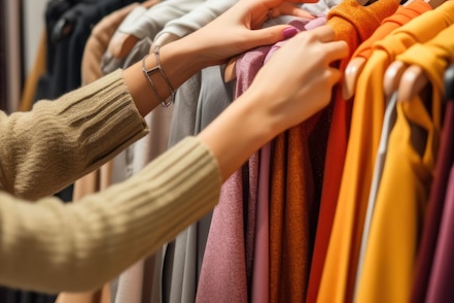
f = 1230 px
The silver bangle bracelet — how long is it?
0.07 meters
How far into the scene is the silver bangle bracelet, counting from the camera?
1.43 meters
